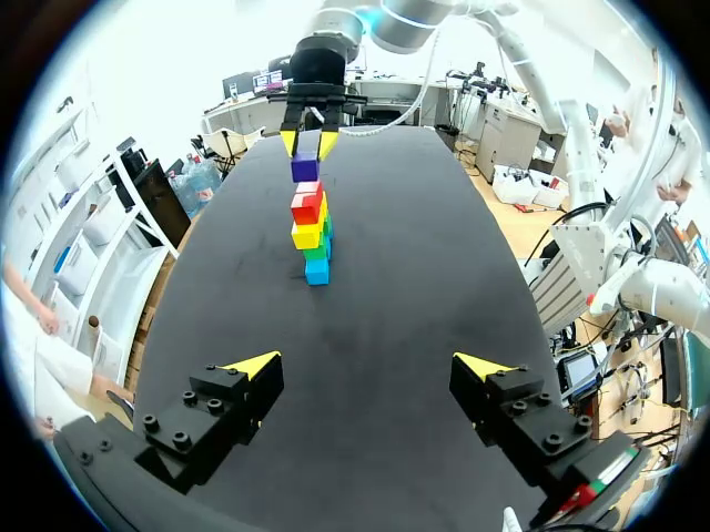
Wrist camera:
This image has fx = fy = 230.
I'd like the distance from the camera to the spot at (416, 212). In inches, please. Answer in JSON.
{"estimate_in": 17.5}
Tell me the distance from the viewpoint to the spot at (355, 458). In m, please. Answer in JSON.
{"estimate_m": 0.206}
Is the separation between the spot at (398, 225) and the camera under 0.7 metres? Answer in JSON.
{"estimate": true}
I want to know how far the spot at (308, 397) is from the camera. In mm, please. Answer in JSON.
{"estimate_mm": 253}
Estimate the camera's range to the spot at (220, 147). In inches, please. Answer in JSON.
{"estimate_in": 61.6}
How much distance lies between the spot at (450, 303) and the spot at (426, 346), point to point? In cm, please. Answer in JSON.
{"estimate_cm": 7.8}
